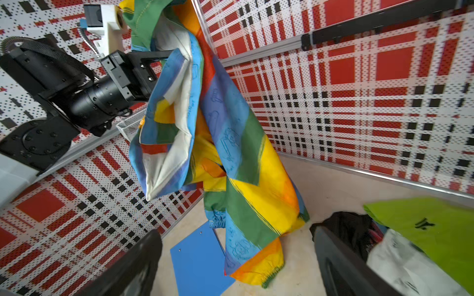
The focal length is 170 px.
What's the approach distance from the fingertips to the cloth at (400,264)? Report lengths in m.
about 0.126 m
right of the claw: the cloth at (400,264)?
yep
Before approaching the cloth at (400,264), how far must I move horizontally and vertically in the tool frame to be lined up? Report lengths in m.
right by 0.317 m / down by 0.254 m
